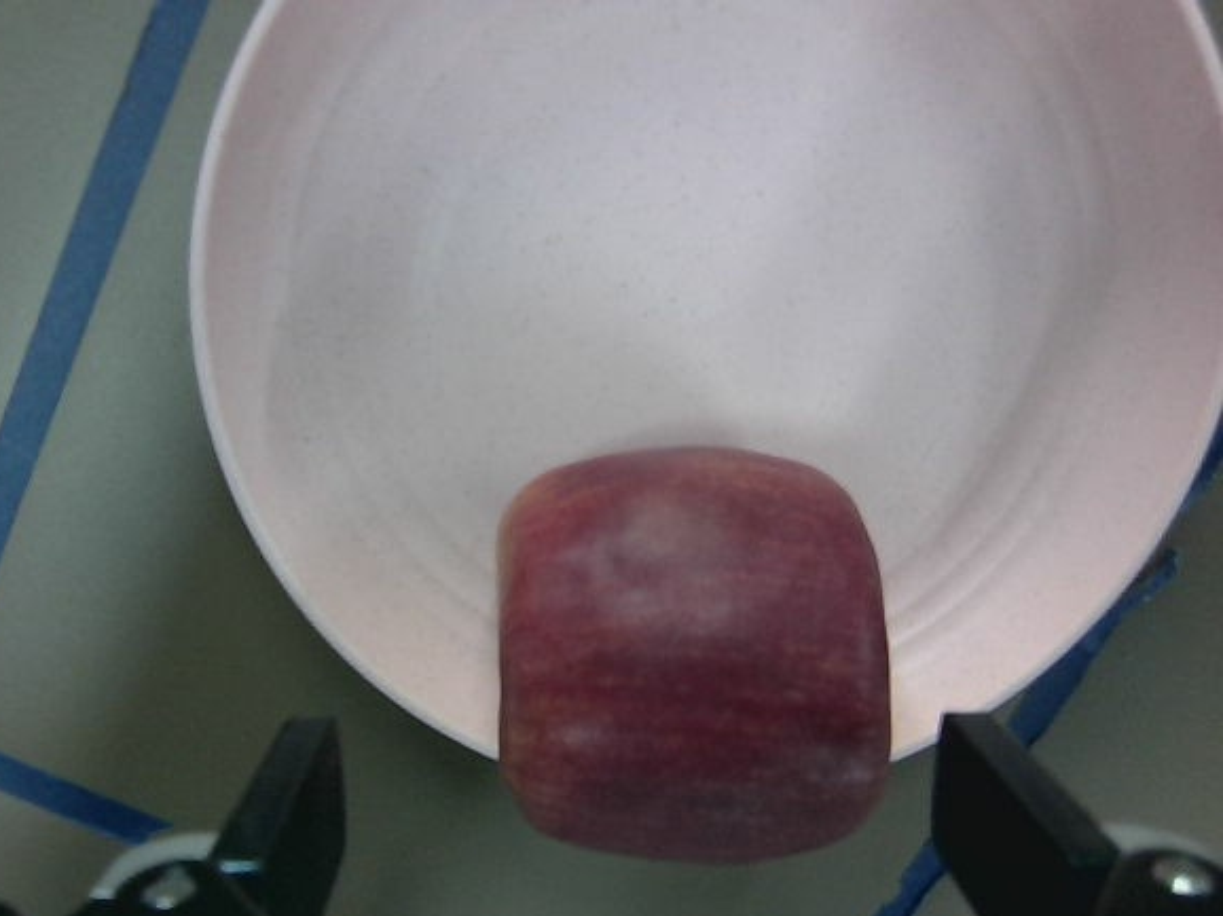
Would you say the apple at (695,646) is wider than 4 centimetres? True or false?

True

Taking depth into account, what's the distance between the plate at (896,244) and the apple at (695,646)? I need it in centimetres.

About 10.4 centimetres

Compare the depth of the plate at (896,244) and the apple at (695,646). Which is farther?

The plate

